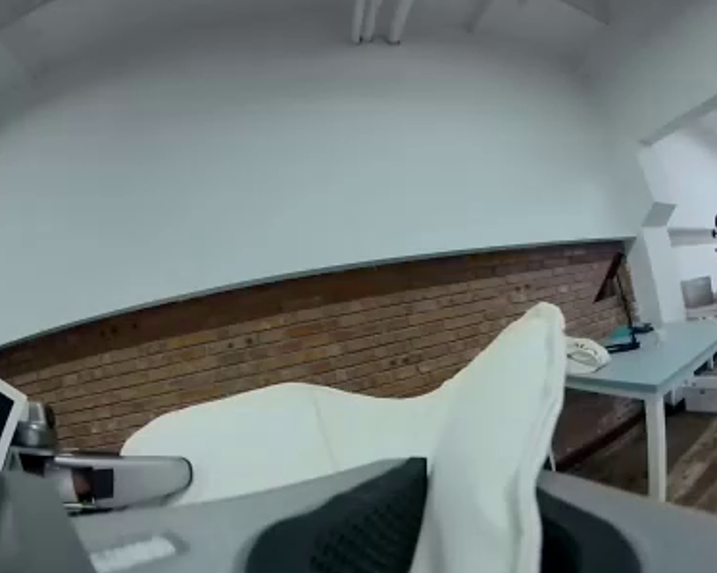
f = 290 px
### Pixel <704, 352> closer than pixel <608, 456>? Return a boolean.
true

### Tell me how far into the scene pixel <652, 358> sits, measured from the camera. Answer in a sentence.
Pixel <652, 358> sits about 79.0 cm away.

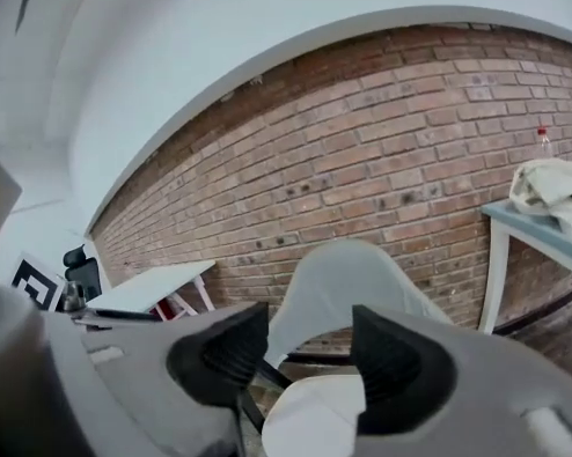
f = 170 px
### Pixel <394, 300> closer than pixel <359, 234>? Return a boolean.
true

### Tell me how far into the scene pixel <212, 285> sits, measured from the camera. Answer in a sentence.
Pixel <212, 285> sits about 99.0 cm away.

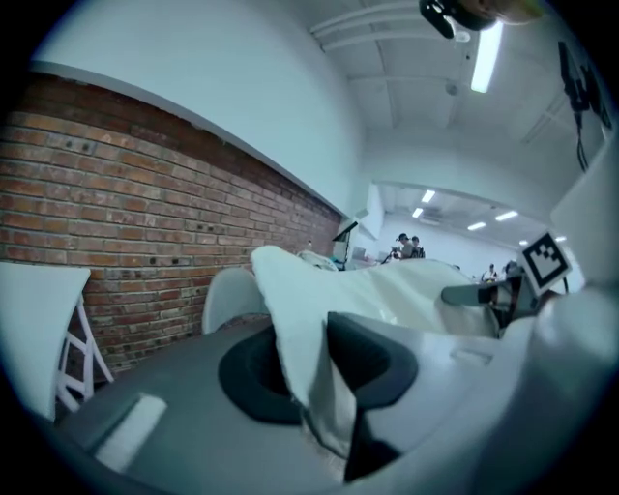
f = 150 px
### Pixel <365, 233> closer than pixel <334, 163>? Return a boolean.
false

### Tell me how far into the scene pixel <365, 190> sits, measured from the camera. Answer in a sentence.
Pixel <365, 190> sits about 213.2 cm away.

